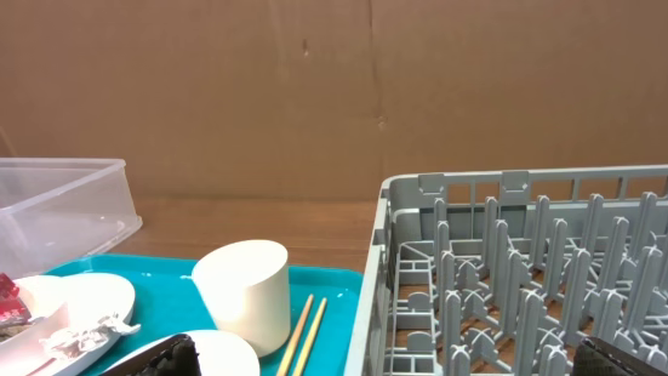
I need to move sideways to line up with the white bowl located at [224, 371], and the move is 12.0cm to the left.
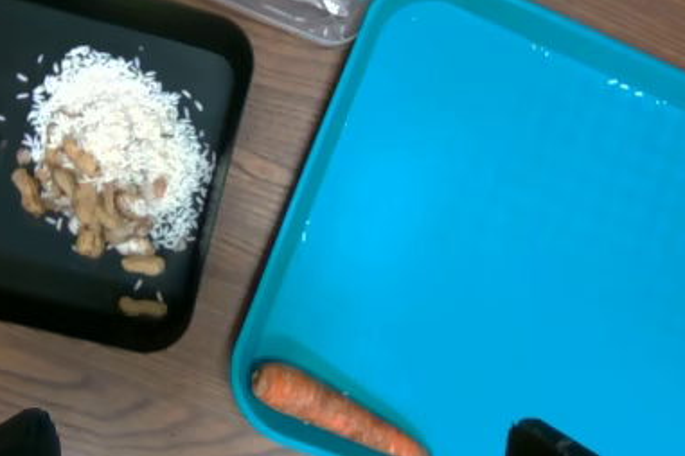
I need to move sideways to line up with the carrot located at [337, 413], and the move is 3.1cm to the right.
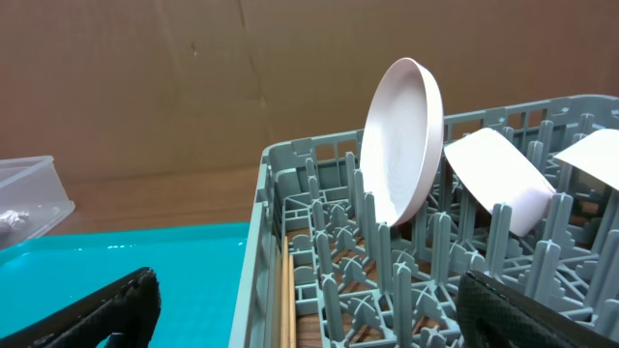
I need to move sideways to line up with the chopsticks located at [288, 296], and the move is 1.8cm to the left.
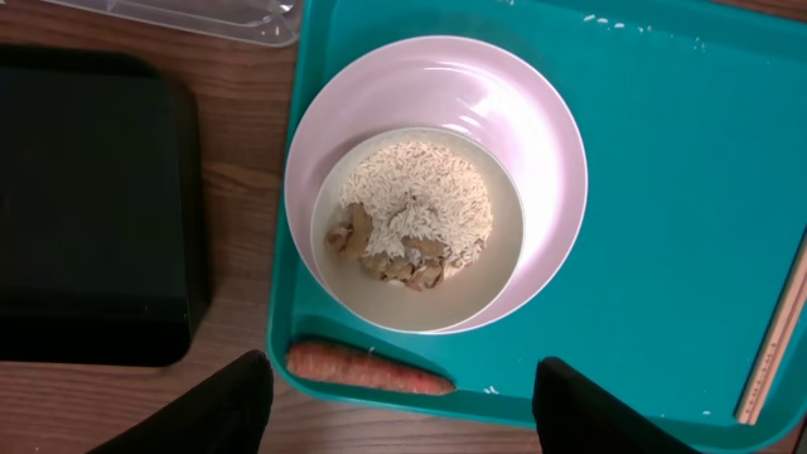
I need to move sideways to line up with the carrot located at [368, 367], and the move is 2.5cm to the left.
